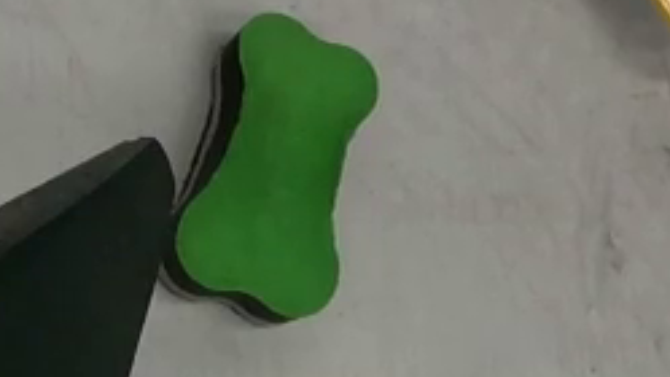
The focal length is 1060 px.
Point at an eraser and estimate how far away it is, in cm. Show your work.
Pixel: (270, 168)
Edges: (241, 312), (303, 25)
Size in pixels = sqrt((303 - 241)^2 + (312 - 25)^2) = 294 px
Real size ≈ 7.2 cm
Depth = focal length * real size / size in pixels = 1060 * 7.2 / 294 = 26.0 cm
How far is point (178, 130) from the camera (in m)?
0.26
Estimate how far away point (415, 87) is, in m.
0.31
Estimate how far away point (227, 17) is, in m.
0.28
